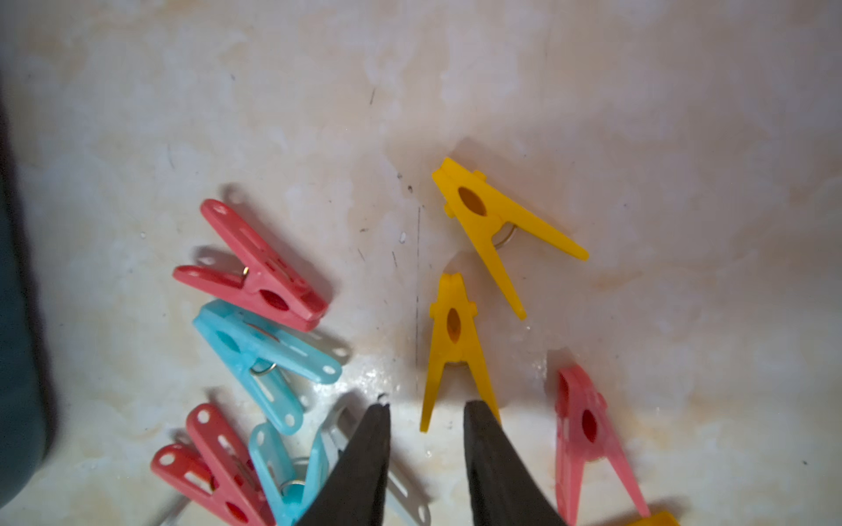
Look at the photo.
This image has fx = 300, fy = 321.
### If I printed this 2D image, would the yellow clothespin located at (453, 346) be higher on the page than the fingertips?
yes

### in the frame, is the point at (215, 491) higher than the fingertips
no

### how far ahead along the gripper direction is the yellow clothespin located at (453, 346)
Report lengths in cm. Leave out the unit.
2.1

